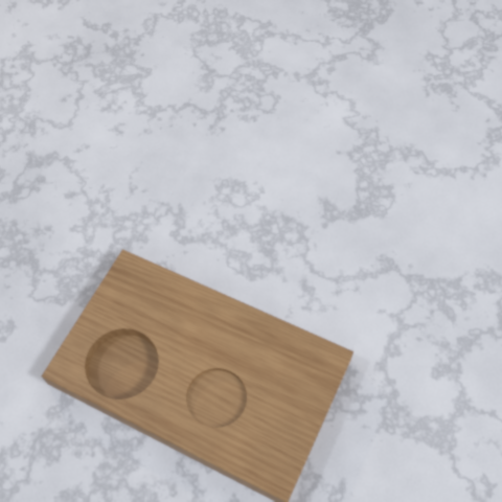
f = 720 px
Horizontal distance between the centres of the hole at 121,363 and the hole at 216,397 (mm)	53
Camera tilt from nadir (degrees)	29
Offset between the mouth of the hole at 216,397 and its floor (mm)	4
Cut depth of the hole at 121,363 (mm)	9
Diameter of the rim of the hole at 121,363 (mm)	39
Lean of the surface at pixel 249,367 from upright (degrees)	90
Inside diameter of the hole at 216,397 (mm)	31
